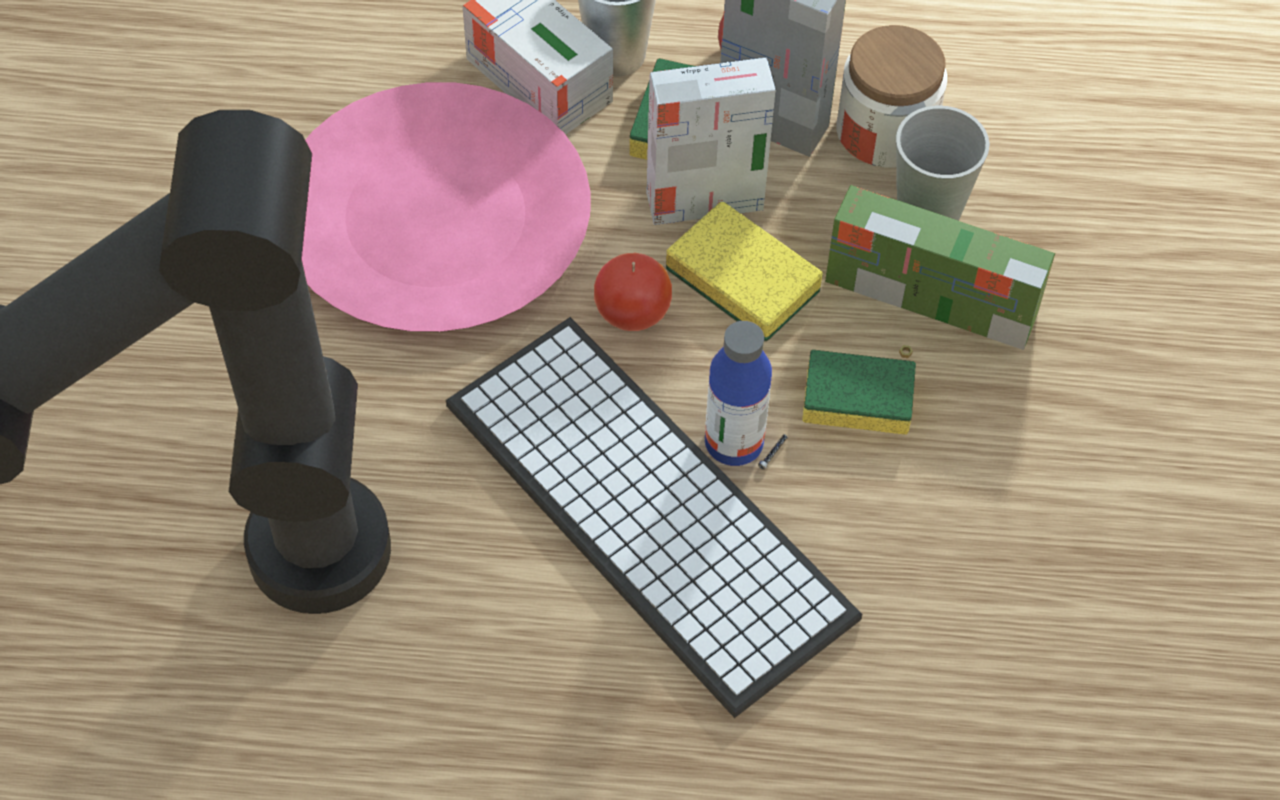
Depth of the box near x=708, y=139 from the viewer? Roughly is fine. 1.8 m
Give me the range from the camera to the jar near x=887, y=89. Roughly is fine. 1.9 m
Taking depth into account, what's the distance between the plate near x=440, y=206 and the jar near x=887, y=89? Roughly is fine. 0.4 m
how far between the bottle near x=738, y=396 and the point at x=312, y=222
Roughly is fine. 0.4 m
